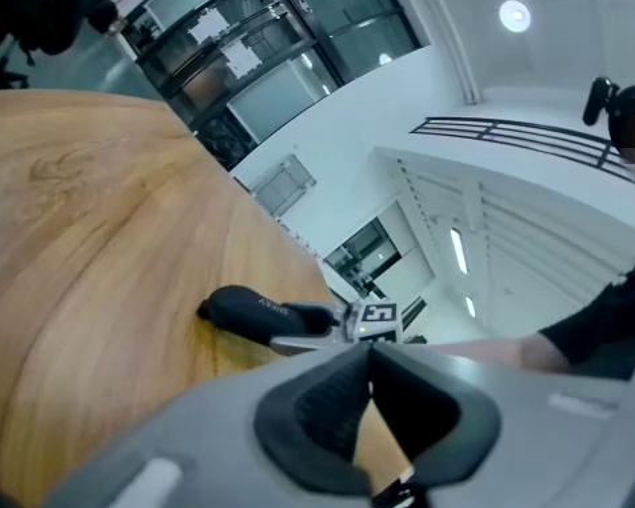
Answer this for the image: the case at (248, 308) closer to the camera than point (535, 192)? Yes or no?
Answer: yes
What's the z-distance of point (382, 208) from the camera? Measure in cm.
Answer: That's 366.6 cm.
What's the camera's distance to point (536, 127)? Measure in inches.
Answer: Close to 46.3 in.
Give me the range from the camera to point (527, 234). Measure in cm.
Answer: It's 141.5 cm away.
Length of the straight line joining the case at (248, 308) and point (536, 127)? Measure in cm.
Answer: Approximately 310.4 cm.
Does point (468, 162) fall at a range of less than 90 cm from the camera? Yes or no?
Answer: no
